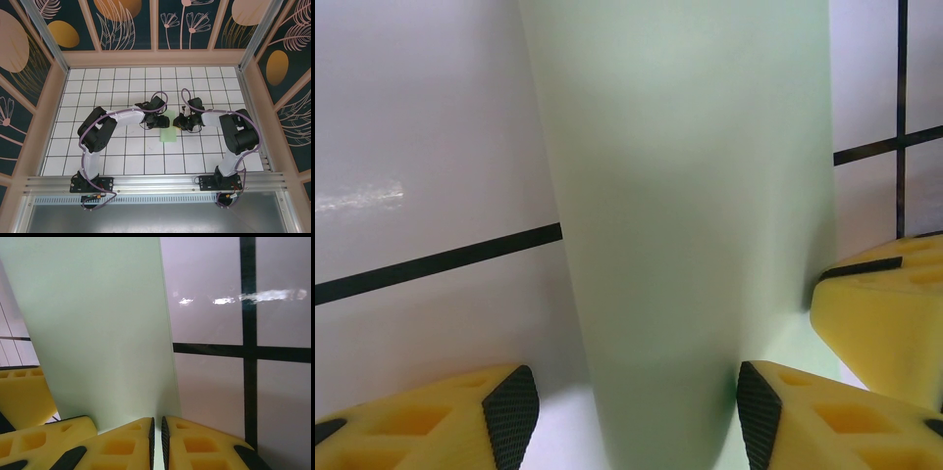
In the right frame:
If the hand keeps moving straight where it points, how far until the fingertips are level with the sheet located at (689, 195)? ~0.7 in
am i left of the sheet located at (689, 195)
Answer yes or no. yes
